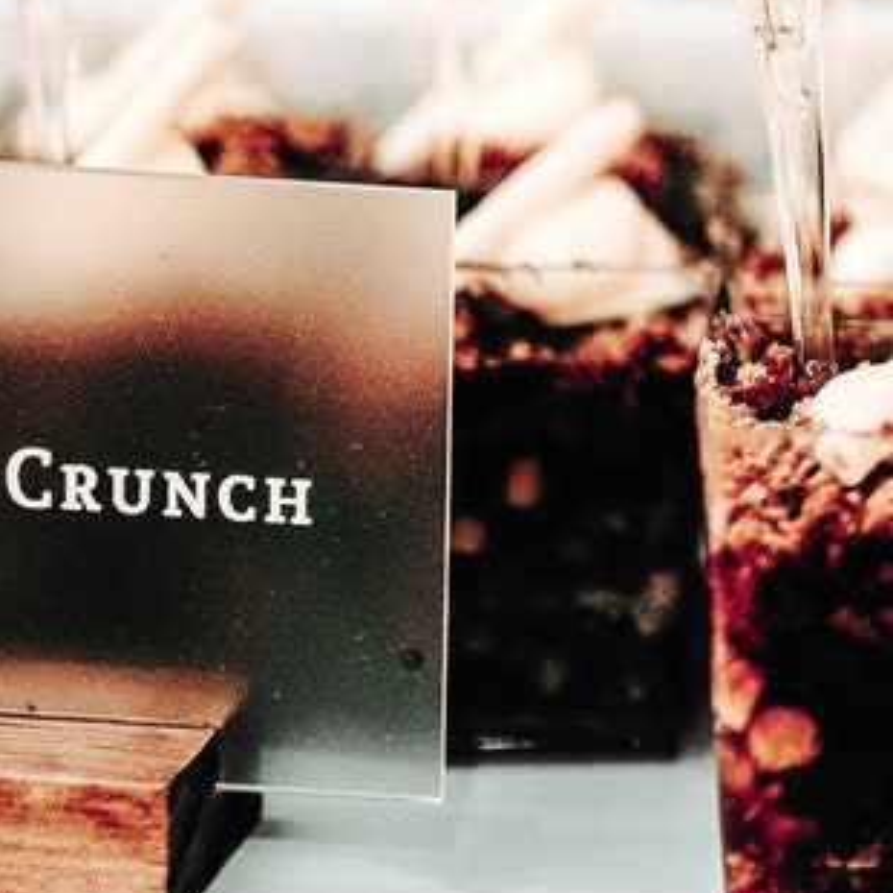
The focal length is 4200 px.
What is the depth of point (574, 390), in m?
0.446
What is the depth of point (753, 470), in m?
0.395
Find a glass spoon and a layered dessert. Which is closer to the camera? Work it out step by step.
Glass spoon: at (790, 61), depth: about 40.2 cm
Layered dessert: at (557, 407), depth: about 44.7 cm
Depths: 40.2 < 44.7
Closer to the camera: glass spoon
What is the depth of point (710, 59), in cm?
58.8
